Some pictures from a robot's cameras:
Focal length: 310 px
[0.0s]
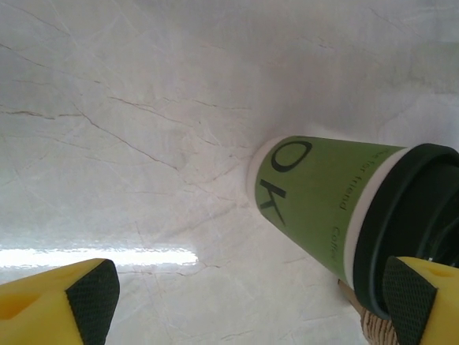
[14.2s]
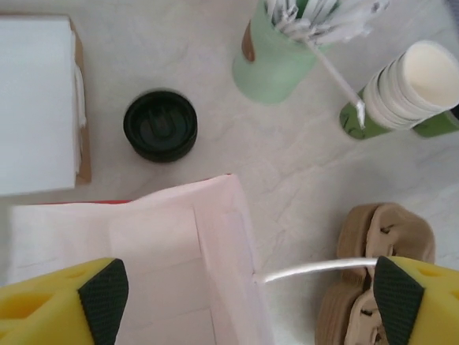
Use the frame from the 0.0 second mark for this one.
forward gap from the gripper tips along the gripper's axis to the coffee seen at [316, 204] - 6 centimeters
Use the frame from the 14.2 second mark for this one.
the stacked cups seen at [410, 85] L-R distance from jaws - right by 18 centimeters
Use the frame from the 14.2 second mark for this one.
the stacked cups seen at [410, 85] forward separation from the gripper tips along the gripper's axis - 28 centimeters
